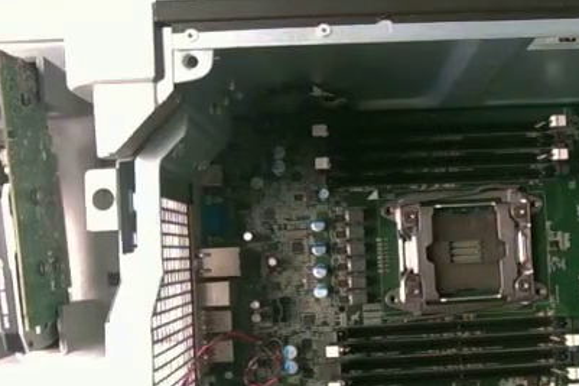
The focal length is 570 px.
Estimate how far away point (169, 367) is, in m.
0.275
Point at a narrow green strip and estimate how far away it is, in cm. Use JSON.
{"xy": [33, 200], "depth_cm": 31.3}
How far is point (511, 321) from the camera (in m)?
0.359
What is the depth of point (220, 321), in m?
0.340
